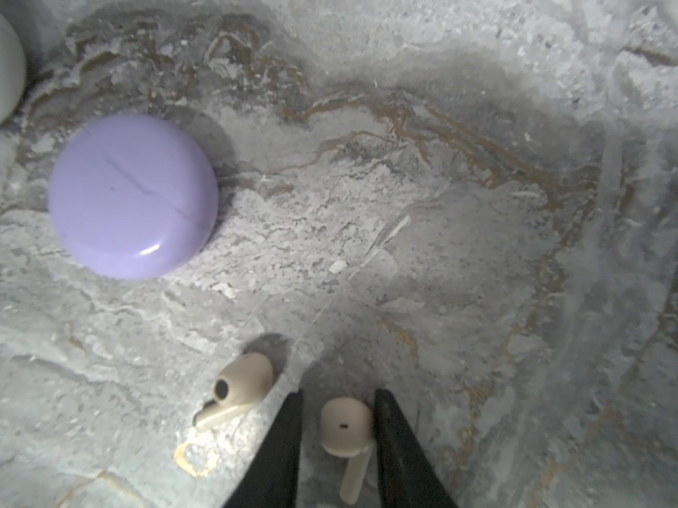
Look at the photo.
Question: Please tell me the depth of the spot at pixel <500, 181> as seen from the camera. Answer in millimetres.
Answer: Approximately 102 millimetres.

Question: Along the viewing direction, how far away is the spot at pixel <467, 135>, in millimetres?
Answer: Approximately 103 millimetres.

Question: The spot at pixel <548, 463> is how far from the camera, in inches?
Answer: Approximately 3.8 inches.

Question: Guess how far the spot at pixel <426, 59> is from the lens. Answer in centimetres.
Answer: Approximately 10.5 centimetres.

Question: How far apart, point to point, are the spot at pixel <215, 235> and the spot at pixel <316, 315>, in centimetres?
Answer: Approximately 4.5 centimetres.

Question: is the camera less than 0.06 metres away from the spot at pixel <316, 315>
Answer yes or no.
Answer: No.

